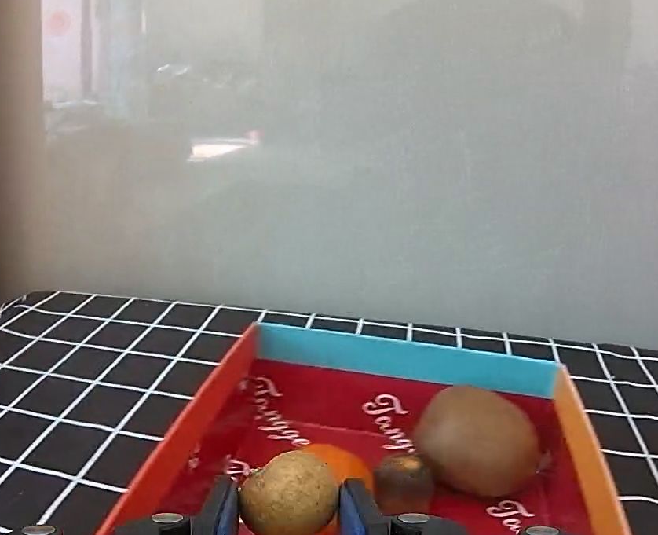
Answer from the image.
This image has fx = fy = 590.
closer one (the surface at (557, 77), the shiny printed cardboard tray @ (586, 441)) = the shiny printed cardboard tray @ (586, 441)
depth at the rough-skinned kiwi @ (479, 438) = 25.7cm
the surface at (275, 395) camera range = 32.3cm
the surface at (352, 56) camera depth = 47.0cm
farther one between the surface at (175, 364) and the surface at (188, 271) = the surface at (188, 271)
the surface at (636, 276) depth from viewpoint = 48.1cm
